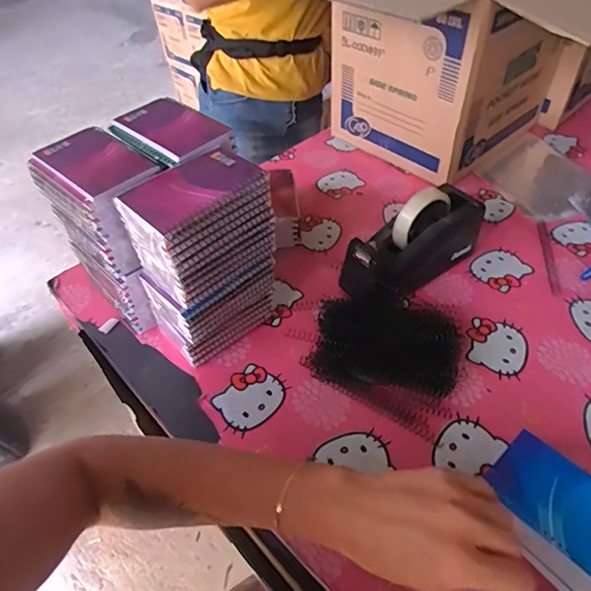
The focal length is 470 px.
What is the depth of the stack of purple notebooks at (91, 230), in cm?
57.9
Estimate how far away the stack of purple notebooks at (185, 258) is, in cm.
54.6
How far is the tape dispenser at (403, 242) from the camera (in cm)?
62.9
